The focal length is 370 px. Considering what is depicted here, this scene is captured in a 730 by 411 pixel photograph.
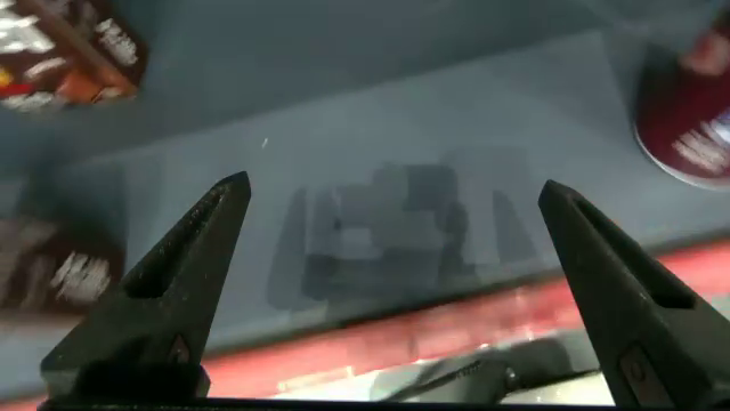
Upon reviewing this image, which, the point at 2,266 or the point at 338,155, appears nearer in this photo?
the point at 2,266

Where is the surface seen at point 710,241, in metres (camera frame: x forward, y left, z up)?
(0.177, -0.166, -0.015)

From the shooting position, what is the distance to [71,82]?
8.75 inches

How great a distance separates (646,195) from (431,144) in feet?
0.36

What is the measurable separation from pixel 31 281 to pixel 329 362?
131mm

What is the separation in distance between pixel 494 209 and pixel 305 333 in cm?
11.2

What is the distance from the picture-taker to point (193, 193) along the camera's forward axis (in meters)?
0.21

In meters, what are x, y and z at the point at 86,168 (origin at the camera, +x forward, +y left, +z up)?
(0.228, 0.173, 0.027)

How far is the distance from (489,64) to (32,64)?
0.26m

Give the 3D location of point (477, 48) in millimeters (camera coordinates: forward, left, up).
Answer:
(219, -67, 96)

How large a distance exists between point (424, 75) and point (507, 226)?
0.326ft

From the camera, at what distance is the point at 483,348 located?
179mm

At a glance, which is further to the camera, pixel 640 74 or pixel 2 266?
pixel 640 74

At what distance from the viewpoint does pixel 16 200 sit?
0.23 metres

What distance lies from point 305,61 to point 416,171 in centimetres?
10.3

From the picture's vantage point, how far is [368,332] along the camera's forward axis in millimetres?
178

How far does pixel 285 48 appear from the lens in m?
0.24

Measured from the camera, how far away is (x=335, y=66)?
8.95 inches

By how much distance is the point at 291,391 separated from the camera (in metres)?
0.18

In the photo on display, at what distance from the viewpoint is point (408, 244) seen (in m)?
0.19
